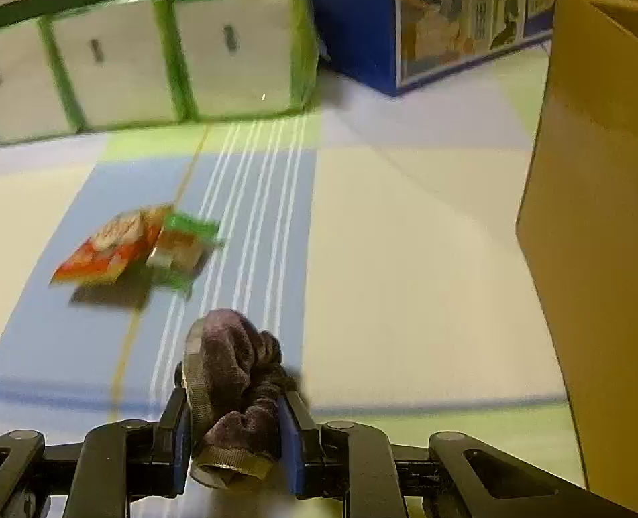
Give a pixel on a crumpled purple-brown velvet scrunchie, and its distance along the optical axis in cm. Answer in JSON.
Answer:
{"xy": [235, 403], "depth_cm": 13.2}

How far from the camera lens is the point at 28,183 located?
0.298 meters

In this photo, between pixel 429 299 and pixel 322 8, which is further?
pixel 322 8

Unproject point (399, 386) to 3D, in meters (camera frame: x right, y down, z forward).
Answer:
(0.033, 0.049, 0.192)

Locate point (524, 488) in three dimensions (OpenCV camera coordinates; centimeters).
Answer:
(3.7, 3.8, 7.5)

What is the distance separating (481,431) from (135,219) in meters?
0.185

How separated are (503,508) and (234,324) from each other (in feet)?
0.316

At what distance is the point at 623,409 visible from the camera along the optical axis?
5.41 inches

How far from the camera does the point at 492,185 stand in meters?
0.280

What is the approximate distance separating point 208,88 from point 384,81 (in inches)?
4.94

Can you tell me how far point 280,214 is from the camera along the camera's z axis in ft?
0.869

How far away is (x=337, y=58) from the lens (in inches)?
14.73

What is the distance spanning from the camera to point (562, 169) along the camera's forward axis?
0.612 ft

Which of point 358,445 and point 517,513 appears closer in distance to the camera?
point 517,513

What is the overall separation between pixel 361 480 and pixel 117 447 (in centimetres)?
4.4

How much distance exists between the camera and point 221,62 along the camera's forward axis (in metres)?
0.305

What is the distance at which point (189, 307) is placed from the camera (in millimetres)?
222

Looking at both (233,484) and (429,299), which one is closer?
(233,484)
